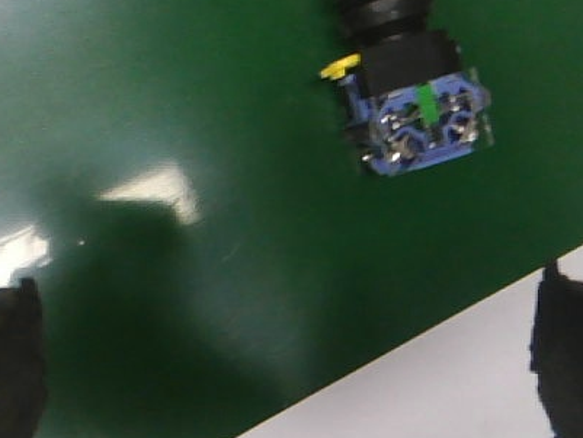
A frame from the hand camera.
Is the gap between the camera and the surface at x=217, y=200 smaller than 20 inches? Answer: Yes.
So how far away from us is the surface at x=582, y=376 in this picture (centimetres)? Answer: 9.2 centimetres.
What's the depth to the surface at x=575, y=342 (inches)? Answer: 3.7 inches.
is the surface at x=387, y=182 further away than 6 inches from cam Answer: Yes.
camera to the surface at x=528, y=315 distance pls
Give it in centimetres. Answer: 26.6 centimetres.
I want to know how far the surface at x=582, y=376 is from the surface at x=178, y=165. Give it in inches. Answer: 5.6 inches.
